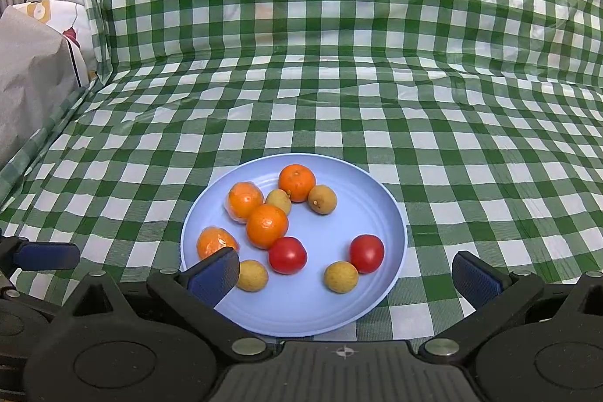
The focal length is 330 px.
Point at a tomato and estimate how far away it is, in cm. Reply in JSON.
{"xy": [367, 251], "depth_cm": 25.9}
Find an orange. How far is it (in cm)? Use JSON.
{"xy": [267, 224], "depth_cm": 26.4}
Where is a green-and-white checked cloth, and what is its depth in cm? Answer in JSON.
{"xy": [462, 40], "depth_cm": 57.1}
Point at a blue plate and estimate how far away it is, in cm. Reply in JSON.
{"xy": [296, 305], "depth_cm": 24.2}
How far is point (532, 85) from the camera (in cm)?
53.6
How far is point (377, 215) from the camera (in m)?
0.308
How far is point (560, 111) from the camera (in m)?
0.510
